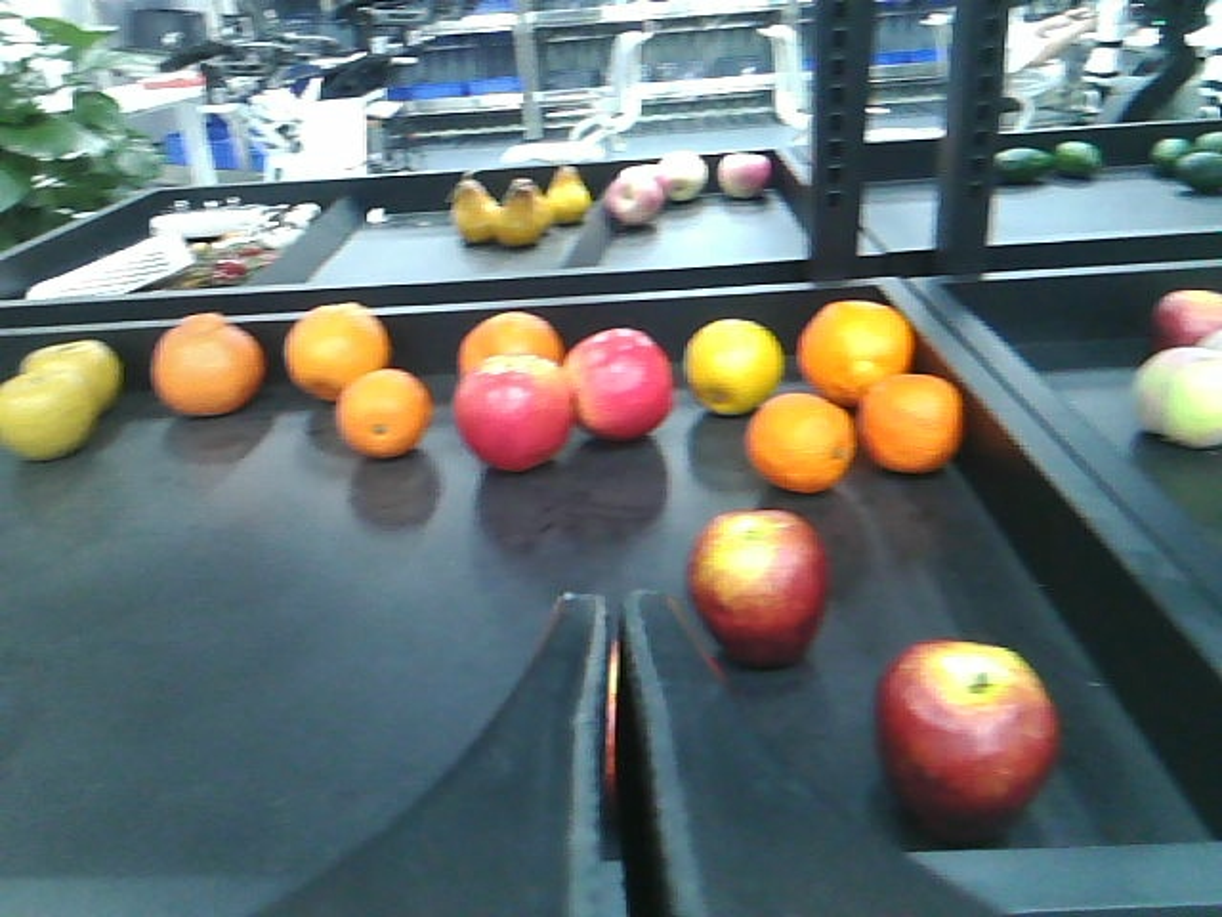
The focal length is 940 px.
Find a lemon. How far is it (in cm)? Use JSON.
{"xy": [732, 358], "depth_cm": 80.8}
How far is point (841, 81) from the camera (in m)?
0.897
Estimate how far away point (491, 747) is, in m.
0.082
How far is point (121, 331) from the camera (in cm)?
99.0
